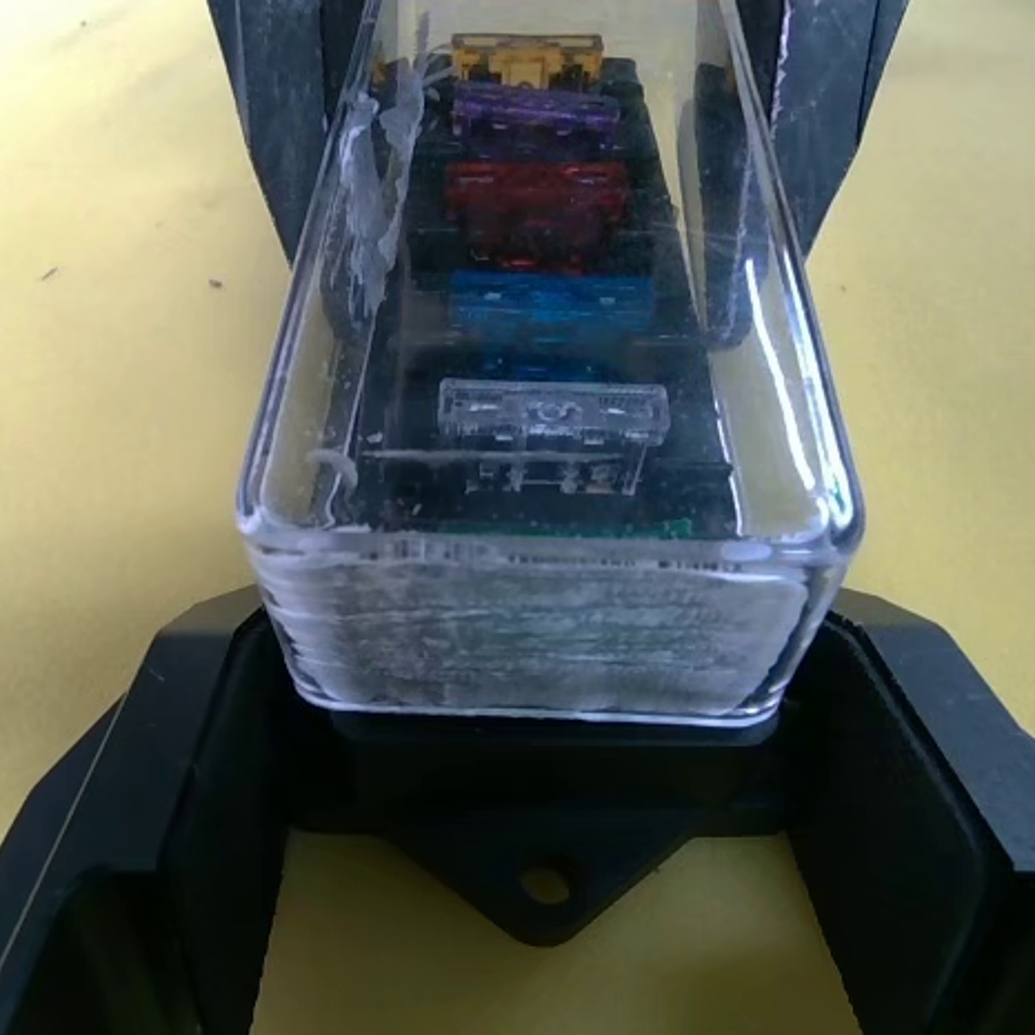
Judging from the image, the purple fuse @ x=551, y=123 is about 1.6 cm long.
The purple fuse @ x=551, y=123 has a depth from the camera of 8.9 cm.
